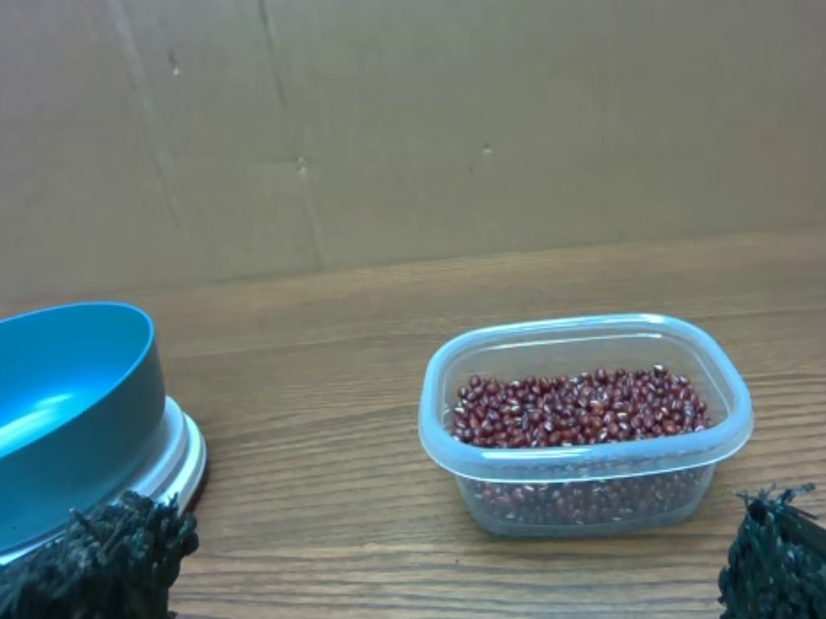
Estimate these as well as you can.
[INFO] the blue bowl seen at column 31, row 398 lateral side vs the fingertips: left
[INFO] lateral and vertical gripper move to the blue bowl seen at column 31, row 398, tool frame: left 28.1 centimeters / down 13.0 centimeters
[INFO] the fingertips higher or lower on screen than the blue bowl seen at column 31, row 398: lower
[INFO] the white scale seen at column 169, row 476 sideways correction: left 17.0 centimeters
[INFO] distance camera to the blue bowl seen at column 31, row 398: 36.9 centimeters
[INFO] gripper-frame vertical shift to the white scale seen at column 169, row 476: down 15.0 centimeters
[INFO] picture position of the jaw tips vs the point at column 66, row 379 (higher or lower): lower
